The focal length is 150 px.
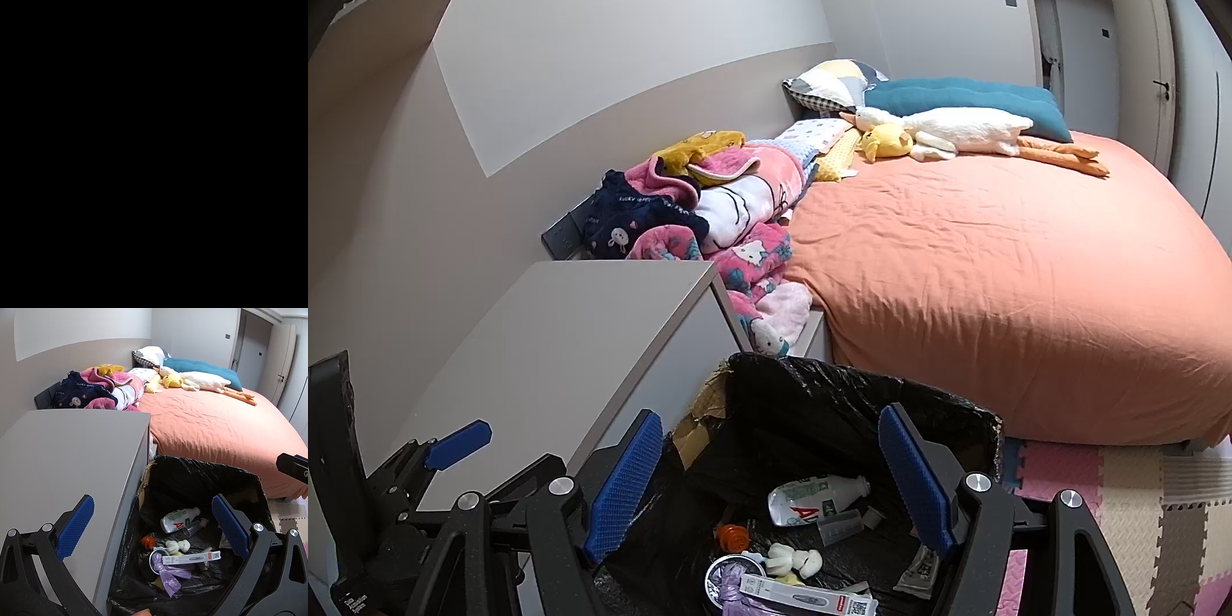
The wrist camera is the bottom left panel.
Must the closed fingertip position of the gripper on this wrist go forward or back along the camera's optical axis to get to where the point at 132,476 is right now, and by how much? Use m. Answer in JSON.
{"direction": "forward", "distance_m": 0.124}

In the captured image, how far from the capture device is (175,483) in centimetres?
41.5

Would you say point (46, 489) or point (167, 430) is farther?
point (167, 430)

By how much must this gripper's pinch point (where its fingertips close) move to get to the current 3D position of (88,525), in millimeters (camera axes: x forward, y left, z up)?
(35, 85, -51)

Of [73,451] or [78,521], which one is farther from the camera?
[73,451]

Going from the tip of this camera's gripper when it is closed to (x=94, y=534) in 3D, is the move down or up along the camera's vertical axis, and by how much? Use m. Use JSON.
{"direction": "down", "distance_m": 0.060}

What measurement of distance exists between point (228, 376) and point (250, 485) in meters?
1.624

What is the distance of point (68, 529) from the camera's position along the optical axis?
0.067m

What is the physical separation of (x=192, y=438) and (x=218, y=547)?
558 mm

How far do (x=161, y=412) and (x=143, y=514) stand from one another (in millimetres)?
720

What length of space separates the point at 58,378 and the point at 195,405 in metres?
0.924

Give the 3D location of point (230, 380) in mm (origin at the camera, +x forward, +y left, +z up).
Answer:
(1347, -893, 950)

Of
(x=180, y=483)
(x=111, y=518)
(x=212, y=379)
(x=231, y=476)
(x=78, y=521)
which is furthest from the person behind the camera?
(x=212, y=379)

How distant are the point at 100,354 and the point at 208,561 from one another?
1.251 m

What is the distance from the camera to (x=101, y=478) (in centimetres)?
21.8

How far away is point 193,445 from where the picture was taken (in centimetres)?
75.5

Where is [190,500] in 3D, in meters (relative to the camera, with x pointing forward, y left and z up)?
(0.453, -0.118, -0.126)

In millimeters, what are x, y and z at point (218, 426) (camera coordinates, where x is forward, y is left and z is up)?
(853, -413, 222)

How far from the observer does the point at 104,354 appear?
79.9 cm

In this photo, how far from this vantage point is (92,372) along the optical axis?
50.0 cm

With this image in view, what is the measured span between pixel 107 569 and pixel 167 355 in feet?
7.208

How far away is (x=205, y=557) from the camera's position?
1.063 ft

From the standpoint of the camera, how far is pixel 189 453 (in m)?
0.767

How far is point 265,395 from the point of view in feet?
6.849

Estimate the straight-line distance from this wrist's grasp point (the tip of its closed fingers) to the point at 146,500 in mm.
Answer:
256

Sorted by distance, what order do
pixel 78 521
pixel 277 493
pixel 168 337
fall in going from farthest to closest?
1. pixel 168 337
2. pixel 277 493
3. pixel 78 521

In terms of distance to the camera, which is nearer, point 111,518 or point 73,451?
point 111,518
